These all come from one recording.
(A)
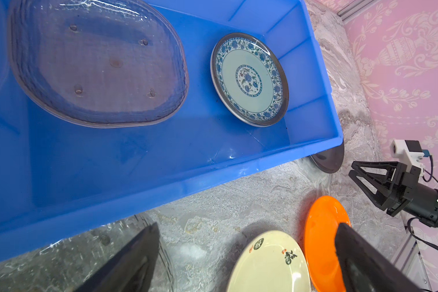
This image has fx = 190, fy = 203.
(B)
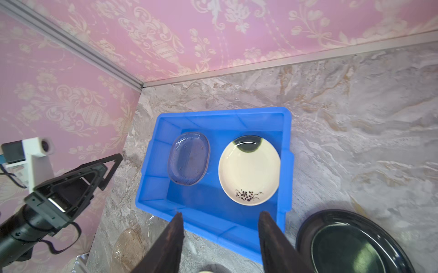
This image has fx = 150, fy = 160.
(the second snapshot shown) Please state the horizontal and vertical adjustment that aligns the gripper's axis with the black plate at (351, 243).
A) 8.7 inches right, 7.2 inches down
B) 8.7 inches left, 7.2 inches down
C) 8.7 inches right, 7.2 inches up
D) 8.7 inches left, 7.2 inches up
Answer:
A
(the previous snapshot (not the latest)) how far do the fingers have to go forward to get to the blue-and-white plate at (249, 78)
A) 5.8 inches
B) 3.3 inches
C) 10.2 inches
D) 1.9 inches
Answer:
C
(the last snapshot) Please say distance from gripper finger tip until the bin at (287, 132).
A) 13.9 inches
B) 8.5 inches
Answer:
B
